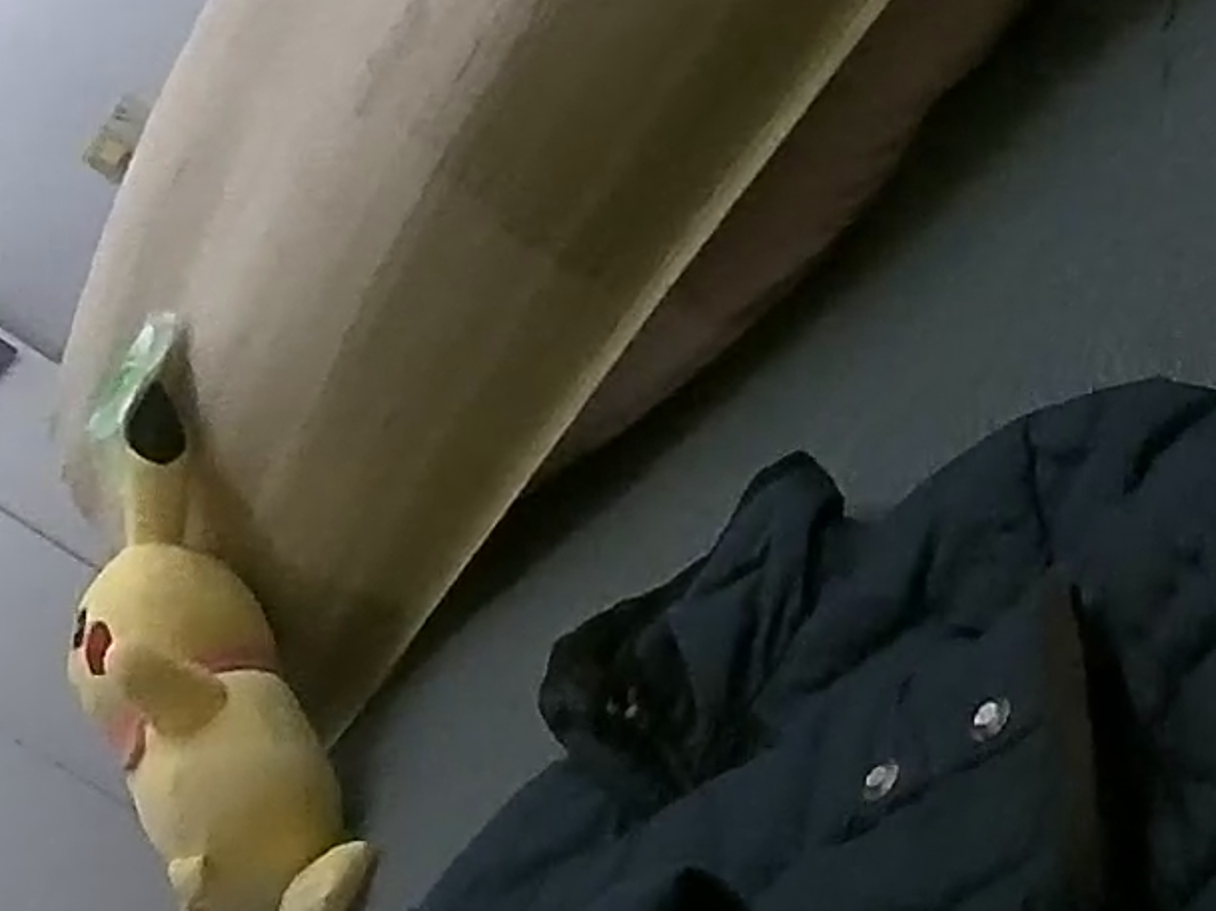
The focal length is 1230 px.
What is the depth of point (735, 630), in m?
0.511
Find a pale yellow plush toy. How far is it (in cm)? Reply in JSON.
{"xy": [172, 658], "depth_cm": 83.6}
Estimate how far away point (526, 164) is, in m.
0.684
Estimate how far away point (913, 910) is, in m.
0.302
